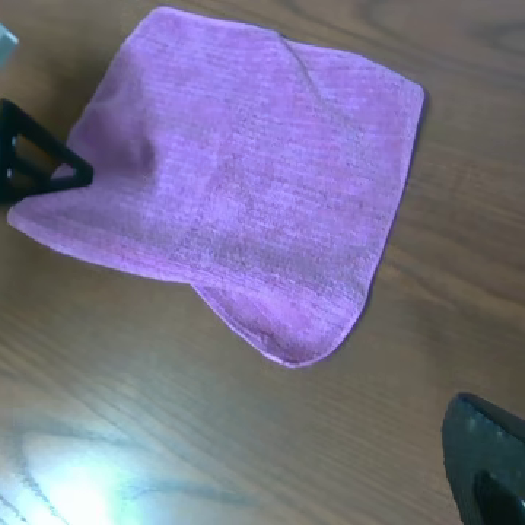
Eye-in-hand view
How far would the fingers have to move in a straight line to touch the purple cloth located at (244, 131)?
34.9 centimeters.

